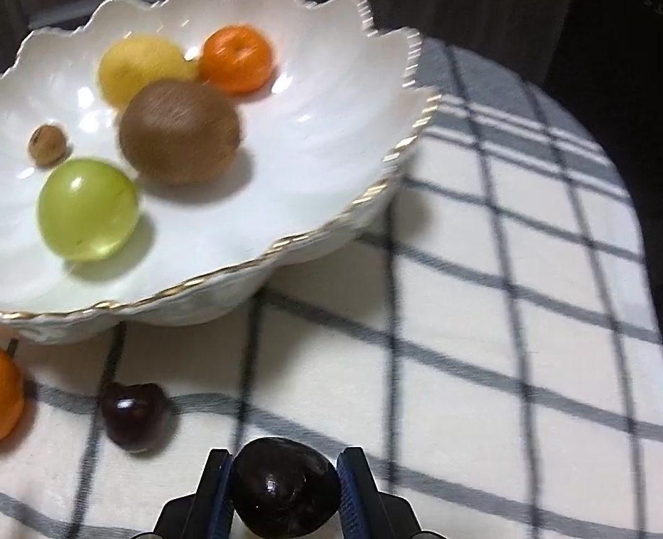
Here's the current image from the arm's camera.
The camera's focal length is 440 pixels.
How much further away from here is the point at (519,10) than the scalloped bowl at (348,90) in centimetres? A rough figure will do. 40 cm, approximately.
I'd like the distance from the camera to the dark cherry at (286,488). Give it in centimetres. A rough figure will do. Somewhere near 9 cm.
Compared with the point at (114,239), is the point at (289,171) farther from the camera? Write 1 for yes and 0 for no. 1
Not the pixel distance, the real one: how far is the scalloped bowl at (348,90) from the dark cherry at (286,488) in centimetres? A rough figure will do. roughly 22 cm
